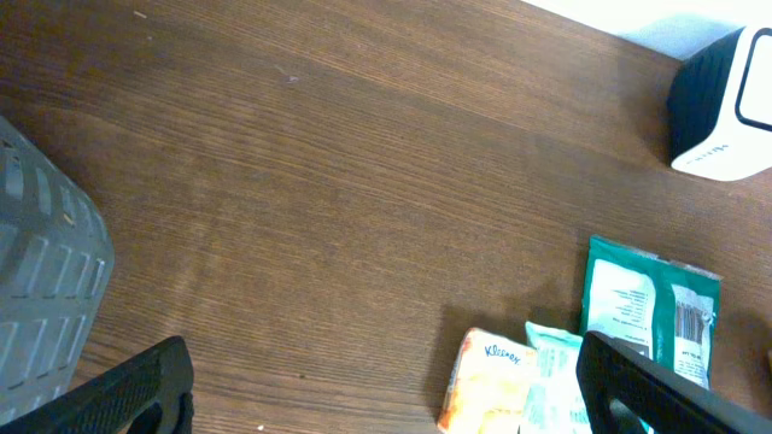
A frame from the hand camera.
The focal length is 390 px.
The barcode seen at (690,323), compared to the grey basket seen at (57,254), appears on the right side in the image.
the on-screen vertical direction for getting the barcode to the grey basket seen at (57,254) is up
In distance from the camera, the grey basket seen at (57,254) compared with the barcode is closer.
